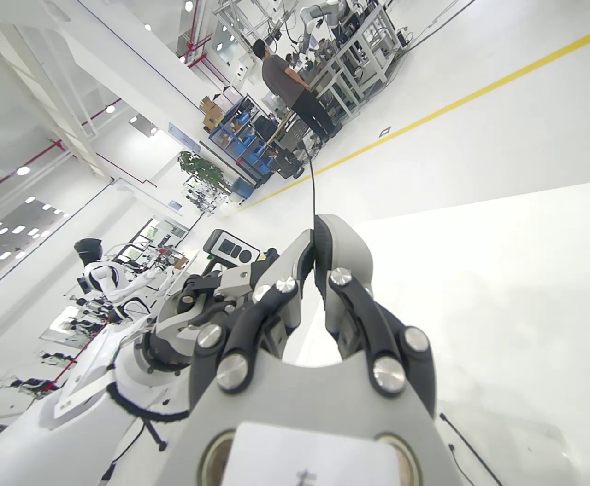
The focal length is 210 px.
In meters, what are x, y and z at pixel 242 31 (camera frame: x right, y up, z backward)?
(-1.159, 3.232, -3.381)

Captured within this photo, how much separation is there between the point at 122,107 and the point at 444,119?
7.64 meters

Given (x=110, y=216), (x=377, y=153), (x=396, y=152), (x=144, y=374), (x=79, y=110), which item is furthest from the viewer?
(x=110, y=216)

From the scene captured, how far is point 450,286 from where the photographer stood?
287 mm

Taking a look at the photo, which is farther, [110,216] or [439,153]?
[110,216]

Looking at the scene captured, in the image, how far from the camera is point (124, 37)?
12.595 ft

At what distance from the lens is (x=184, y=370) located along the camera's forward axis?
0.695 feet

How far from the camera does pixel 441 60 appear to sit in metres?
2.49

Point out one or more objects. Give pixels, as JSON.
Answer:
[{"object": "thin black zip tie", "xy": [313, 183]}]

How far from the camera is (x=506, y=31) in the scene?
1905mm

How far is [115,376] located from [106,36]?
6192 millimetres

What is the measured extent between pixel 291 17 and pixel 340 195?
11.889 feet

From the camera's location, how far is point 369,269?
95mm

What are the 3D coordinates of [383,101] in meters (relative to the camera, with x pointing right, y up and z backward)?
(1.031, 1.836, -2.994)

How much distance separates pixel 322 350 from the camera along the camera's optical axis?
0.37 m

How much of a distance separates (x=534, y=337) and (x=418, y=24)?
551.6cm

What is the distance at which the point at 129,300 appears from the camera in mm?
2125

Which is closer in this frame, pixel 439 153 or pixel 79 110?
pixel 439 153
